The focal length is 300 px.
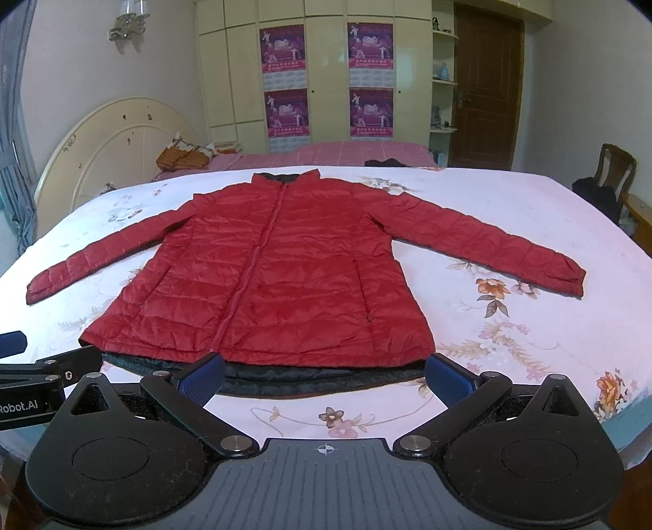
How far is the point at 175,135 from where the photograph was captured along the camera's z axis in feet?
6.20

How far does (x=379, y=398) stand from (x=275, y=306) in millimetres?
170

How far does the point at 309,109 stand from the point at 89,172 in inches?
74.21

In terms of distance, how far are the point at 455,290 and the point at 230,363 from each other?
31.7cm

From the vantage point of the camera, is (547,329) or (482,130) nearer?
(547,329)

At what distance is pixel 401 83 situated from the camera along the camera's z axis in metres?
2.17

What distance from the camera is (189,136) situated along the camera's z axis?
82.66 inches

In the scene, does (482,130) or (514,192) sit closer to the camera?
(514,192)

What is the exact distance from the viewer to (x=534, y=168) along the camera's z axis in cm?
260.9

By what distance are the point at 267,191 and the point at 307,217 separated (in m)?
0.18

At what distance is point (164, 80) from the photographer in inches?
64.05

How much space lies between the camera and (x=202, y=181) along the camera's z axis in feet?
2.74

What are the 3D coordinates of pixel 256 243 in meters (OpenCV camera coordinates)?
(-0.120, -0.065, 0.500)

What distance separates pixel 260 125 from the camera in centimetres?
245.9

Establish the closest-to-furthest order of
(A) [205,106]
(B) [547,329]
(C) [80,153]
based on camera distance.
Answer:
(B) [547,329] < (C) [80,153] < (A) [205,106]

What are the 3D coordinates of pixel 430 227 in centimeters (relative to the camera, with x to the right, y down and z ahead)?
(19.2, -10.3, 54.6)

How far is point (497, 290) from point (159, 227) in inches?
25.34

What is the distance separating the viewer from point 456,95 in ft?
8.26

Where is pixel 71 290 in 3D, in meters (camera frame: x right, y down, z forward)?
(-0.490, 0.016, 0.433)

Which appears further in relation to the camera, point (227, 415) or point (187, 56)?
point (187, 56)

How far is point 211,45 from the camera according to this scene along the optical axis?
191.8 cm

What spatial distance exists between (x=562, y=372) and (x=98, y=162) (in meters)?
1.89

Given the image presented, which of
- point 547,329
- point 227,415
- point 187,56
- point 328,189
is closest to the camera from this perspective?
point 227,415
